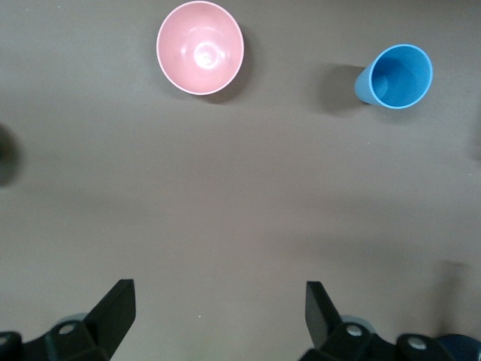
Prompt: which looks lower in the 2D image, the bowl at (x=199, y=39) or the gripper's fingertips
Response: the gripper's fingertips

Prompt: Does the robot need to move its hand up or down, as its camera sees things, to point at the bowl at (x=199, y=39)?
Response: up

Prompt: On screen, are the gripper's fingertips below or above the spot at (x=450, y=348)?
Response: above

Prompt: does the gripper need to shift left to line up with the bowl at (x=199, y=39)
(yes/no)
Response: yes

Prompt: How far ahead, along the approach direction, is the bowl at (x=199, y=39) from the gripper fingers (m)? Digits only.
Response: 0.348

